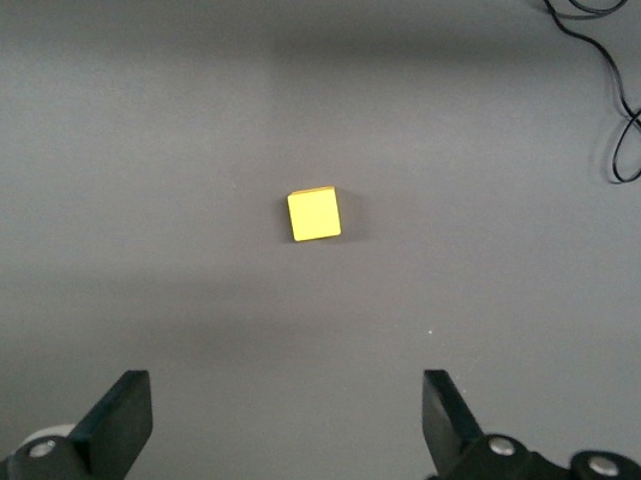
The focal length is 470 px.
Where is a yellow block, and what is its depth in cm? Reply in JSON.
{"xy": [313, 211], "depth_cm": 49.2}
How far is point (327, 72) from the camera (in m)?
0.523
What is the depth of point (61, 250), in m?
0.567
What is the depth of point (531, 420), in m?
0.565
